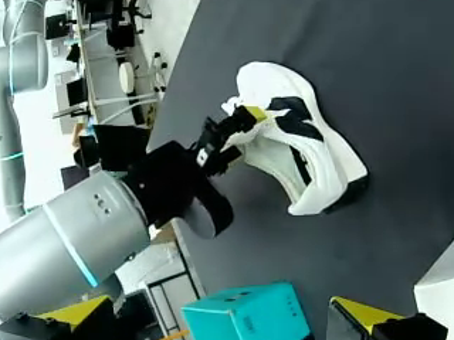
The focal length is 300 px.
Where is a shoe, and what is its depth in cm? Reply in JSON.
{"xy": [291, 143], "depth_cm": 39.0}
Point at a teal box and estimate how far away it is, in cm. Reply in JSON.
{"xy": [254, 339], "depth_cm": 53.5}
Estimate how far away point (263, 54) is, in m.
0.506
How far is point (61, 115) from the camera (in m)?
3.152
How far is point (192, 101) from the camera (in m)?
0.802
